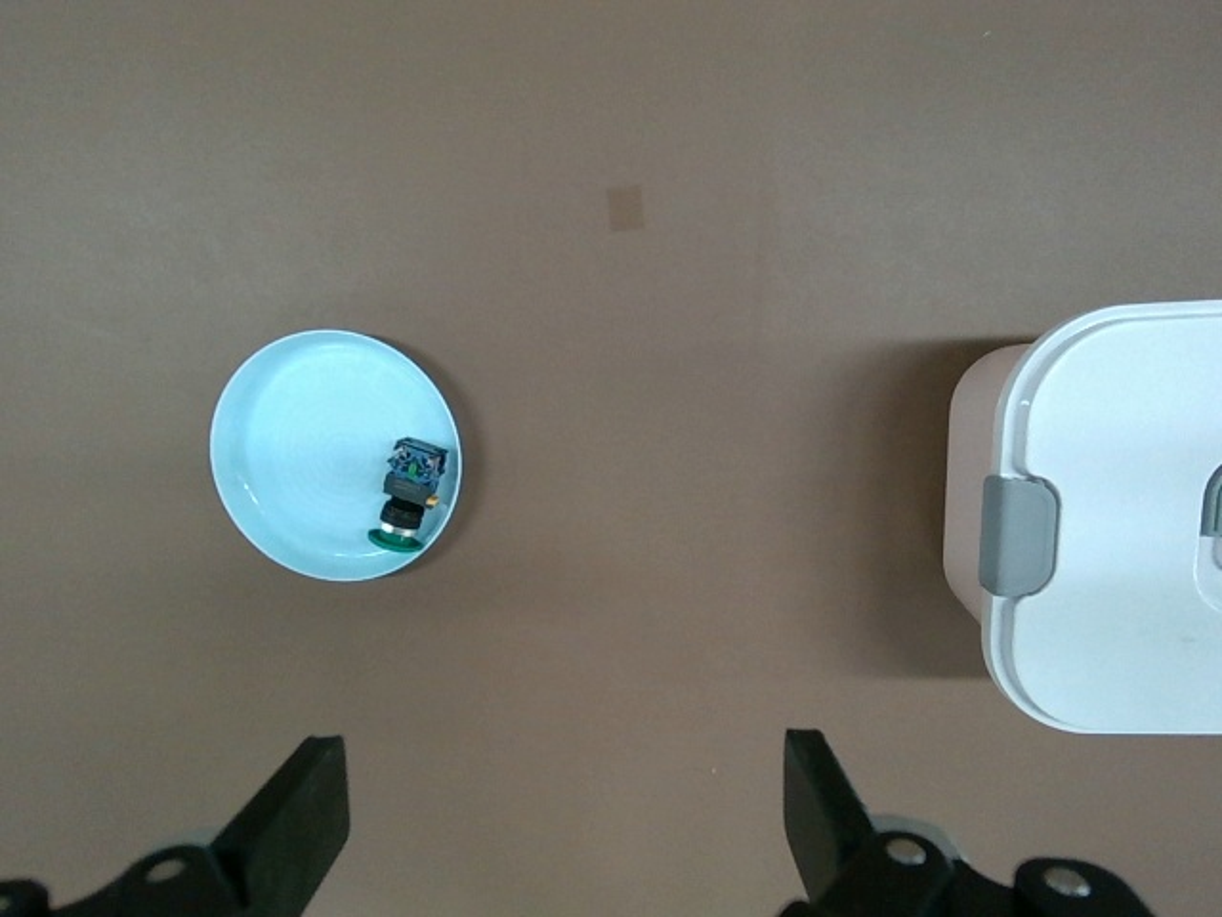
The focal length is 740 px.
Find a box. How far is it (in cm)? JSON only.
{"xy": [1127, 537], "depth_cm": 39.0}
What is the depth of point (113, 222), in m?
0.531
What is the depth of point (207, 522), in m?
0.568
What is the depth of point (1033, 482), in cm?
38.5
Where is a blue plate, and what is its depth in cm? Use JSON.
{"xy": [287, 461], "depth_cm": 55.4}
